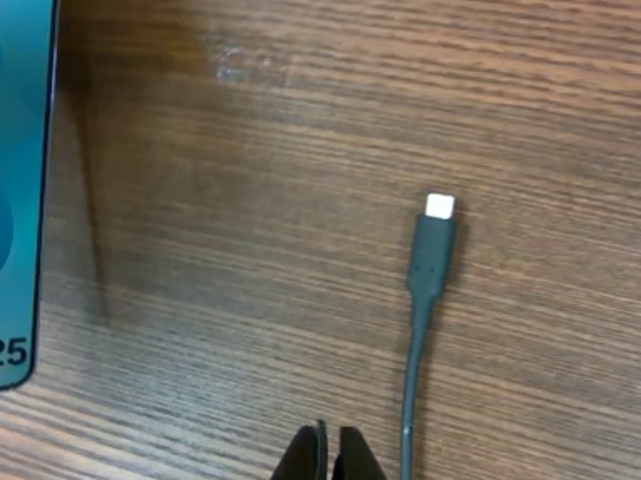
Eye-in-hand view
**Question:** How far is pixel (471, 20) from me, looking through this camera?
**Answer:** 157 mm

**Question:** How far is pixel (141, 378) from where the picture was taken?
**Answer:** 197 mm

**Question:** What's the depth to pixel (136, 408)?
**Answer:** 199 mm

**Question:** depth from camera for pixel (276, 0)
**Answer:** 170 mm

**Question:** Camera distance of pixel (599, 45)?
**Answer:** 149 mm

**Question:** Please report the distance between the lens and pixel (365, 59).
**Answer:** 165 mm

